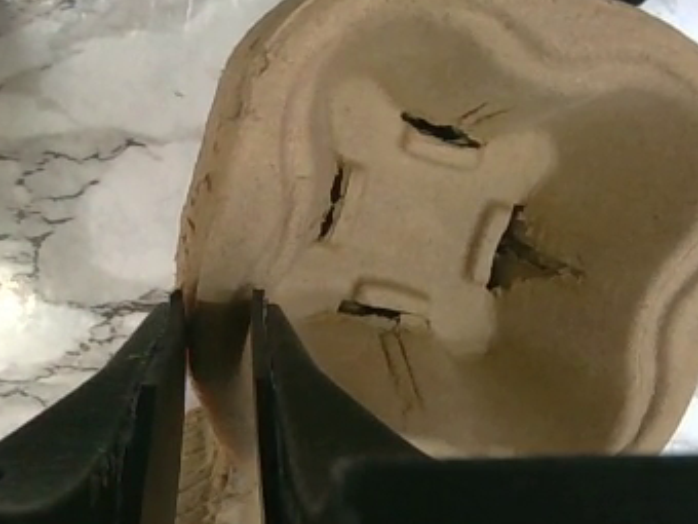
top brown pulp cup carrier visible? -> Yes
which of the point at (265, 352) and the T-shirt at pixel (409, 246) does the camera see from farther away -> Not in view
